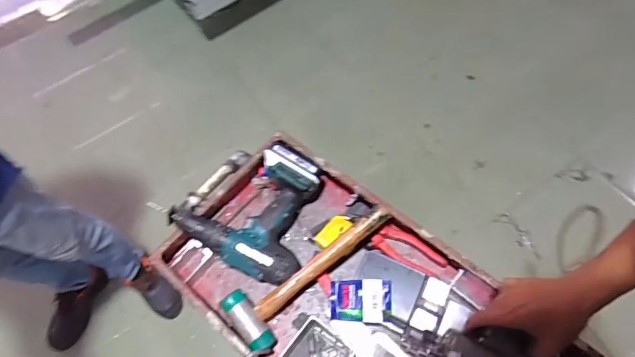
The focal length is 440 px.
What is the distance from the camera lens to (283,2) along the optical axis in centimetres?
204.9

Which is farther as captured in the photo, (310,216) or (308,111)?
(308,111)

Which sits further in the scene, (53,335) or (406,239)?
(53,335)

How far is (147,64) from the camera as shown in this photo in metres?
1.984

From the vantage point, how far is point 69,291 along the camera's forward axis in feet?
4.493

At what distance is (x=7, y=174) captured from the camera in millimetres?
803

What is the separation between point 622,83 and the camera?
5.745 ft

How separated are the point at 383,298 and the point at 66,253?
744 millimetres

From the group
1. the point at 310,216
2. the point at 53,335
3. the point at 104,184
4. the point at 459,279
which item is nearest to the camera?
the point at 459,279

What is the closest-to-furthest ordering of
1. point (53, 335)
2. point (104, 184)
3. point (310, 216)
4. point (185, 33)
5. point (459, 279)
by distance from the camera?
point (459, 279)
point (310, 216)
point (53, 335)
point (104, 184)
point (185, 33)

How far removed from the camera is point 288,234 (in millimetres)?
852

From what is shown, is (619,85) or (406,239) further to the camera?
(619,85)

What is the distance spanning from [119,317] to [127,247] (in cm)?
30.3

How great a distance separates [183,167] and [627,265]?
59.60 inches

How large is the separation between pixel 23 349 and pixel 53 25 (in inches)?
59.35

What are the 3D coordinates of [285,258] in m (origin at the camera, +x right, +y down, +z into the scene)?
(-0.057, 0.142, 0.788)

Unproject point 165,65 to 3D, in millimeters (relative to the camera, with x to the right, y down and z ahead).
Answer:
(-695, -517, 2017)

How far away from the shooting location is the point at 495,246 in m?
1.456

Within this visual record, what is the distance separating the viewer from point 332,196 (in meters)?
0.878

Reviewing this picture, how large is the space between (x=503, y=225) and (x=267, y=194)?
3.057 ft

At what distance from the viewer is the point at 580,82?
1.785 metres

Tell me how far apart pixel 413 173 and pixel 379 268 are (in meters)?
0.909

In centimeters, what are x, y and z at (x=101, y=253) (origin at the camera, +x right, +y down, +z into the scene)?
(-56.5, 19.7, 116.0)
